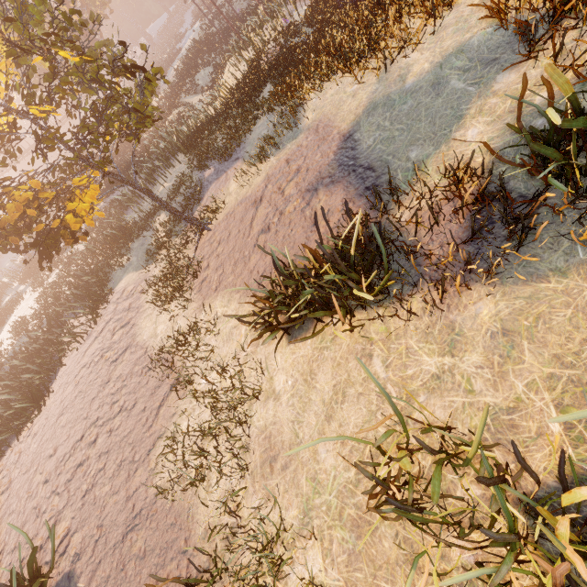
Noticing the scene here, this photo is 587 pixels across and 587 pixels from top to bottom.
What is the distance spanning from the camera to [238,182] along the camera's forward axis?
9492 millimetres

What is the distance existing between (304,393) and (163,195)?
12.7m

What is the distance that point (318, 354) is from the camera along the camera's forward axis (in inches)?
186

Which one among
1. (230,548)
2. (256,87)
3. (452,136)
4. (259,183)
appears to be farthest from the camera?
(256,87)

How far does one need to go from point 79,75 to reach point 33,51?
145cm

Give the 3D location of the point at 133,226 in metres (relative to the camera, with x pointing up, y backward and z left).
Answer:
(3.14, -13.68, 7.46)

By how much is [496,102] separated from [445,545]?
574cm

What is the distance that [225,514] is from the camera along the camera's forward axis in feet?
13.9

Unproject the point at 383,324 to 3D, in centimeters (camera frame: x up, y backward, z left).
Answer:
(-44, -420, -129)

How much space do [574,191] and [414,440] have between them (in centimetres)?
318

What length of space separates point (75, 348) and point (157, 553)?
27.0 feet

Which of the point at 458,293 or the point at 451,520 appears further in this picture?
the point at 458,293

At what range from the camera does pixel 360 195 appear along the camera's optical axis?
554cm

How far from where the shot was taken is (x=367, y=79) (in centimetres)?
693

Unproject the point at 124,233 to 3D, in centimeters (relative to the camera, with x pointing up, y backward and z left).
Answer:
(283, -1383, 797)

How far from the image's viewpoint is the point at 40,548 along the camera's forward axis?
19.0 ft

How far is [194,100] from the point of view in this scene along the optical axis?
80.0ft

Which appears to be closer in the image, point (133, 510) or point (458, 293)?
point (458, 293)

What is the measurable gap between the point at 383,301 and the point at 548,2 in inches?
187

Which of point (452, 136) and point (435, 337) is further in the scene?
point (452, 136)

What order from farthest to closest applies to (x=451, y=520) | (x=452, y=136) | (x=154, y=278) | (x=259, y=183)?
(x=154, y=278) > (x=259, y=183) > (x=452, y=136) > (x=451, y=520)

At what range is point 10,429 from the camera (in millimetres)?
9680

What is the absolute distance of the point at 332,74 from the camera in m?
8.05
